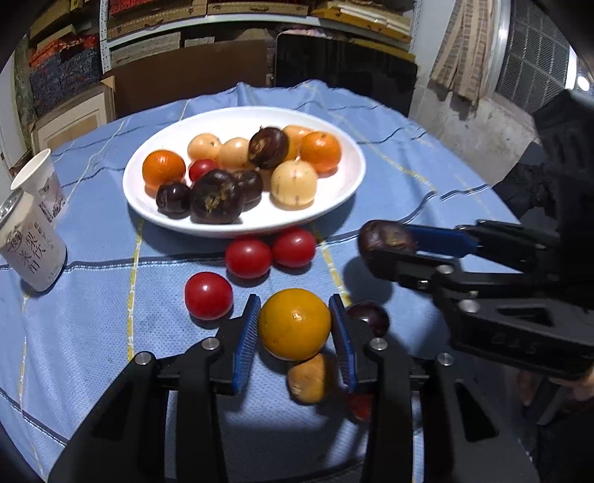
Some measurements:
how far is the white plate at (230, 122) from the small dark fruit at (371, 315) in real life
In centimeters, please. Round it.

30 cm

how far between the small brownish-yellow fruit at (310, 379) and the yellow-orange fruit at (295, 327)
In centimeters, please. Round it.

3 cm

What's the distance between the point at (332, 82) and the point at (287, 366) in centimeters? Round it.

285 cm

